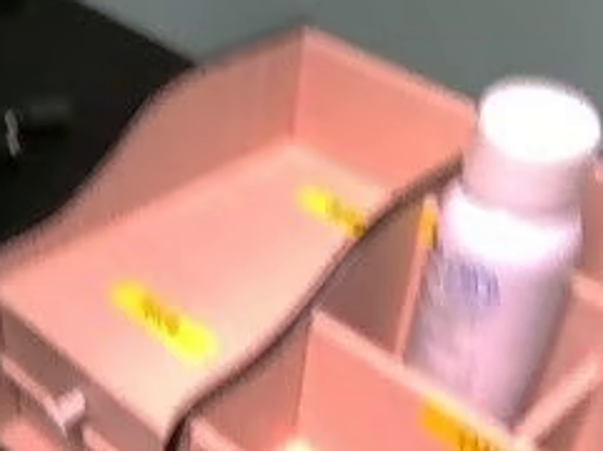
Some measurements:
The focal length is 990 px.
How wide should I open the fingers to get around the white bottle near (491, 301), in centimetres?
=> Maybe 4.1 cm.
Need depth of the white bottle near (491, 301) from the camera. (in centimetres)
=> About 29.4 cm.
